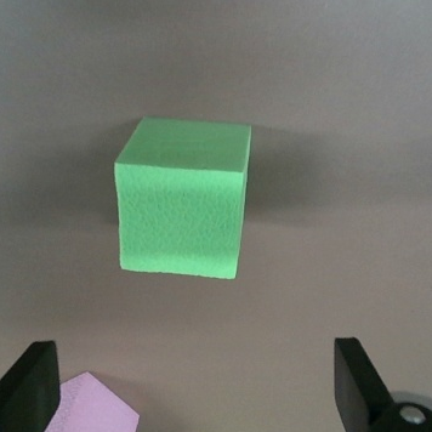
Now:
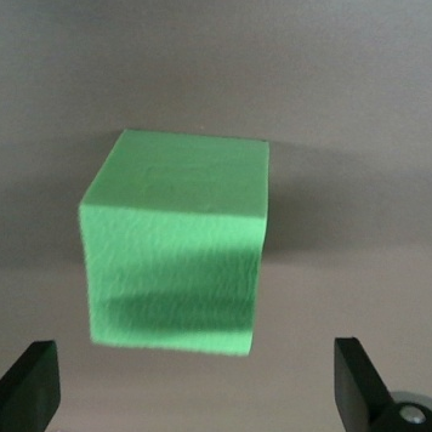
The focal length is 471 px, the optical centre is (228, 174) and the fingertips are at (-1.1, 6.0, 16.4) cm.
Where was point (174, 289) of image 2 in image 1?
[180, 225]
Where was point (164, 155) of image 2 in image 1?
[173, 134]
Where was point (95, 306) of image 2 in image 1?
[123, 240]
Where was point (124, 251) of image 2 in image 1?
[145, 197]
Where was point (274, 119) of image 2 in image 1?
[257, 107]
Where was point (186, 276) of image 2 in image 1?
[188, 215]
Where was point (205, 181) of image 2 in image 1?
[202, 150]
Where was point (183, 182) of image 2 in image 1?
[186, 151]
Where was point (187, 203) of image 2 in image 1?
[189, 163]
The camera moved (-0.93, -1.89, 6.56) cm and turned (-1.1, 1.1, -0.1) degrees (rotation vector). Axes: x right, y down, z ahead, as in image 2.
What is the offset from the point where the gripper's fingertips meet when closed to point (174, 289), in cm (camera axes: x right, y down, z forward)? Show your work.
Same point in image 1: (180, 225)
Lens distortion: small
Corrected for the turn = (180, 225) rotated by (1.1, -1.1, 0.1) degrees = (171, 216)
Parallax in y = 216 - 289 = -73 px
Pixels from centre = 216 - 174 = 42 px
Depth = (focal length × move down - pixels from centre × move ahead) / parallax = (471 × (-1.89) - 42 × 6.56) / (-73) = (-890.19 - 275.52) / (-73) = -1165.71 / (-73) = 16.0 cm
Right of the camera = (x - centre x) × depth / focal length = (174 - 228) × 16.0 / 471 = -1.8 cm
Down from the camera = (y - centre y) × depth / focal length = (289 - 174) × 16.0 / 471 = 3.9 cm
From the fingertips = (right, down, depth) - fingertips = (-1.8, 3.9, 16.0) - (-1.1, 6.0, 16.4) = (-0.7, -2.1, -0.4) cm
Between the fingers? no
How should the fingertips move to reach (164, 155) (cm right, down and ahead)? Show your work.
Same point in image 1: (173, 134)
Lens distortion: small
Corrected for the turn = (173, 134) rotated by (1.1, -1.1, 0.1) degrees = (164, 125)
Parallax in y = 125 - 155 = -30 px
Pixels from centre = 125 - 174 = -49 px
Depth = (focal length × move down - pixels from centre × move ahead) / parallax = (471 × (-1.89) - (-49) × 6.56) / (-30) = (-890.19 - (-321.44)) / (-30) = -568.75 / (-30) = 19.0 cm
Right of the camera = (x - centre x) × depth / focal length = (164 - 228) × 19.0 / 471 = -2.6 cm
Down from the camera = (y - centre y) × depth / focal length = (155 - 174) × 19.0 / 471 = -0.8 cm
From the fingertips = (right, down, depth) - fingertips = (-2.6, -0.8, 19.0) - (-1.1, 6.0, 16.4) = (-1.5, -6.8, 2.6) cm
Between the fingers? no
